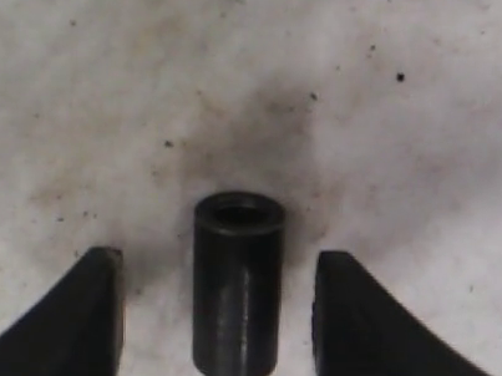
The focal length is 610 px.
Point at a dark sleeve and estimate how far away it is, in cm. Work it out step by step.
Position in the image: (238, 299)
Endpoints: (193, 285), (280, 289)
Apparent span = √((280 − 193)² + (289 − 285)²) = 87 px
Physical span ≈ 1.7 cm
Distance = focal length × physical span / apparent span = 610 × 1.7 / 87 = 11.9 cm
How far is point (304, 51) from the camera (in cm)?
11.6
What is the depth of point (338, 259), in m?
0.109
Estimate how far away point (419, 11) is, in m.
0.116
